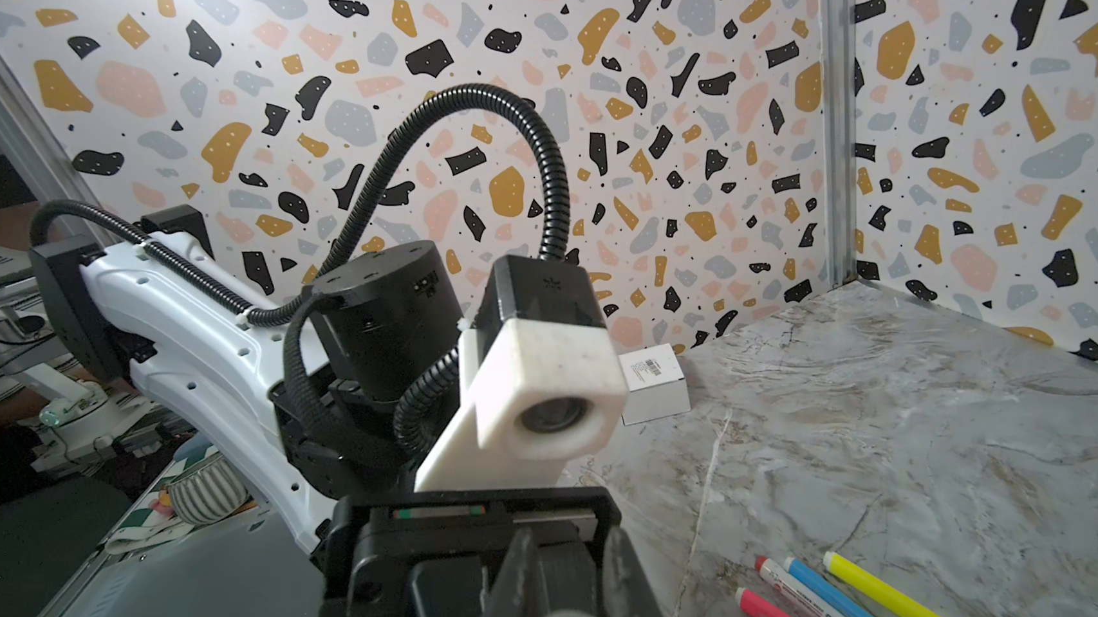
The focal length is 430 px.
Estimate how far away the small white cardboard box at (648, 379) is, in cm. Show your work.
True span ≈ 9.4 cm
Edge pixels: (642, 349), (658, 418)
Span in the image = √((658 − 642)² + (418 − 349)²) = 71 px
Depth = focal length × true span ÷ span in the image = 430 × 9.4 ÷ 71 = 56.9 cm
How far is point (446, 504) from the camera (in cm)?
14.3
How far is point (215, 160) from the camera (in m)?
0.535
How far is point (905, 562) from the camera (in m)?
0.354
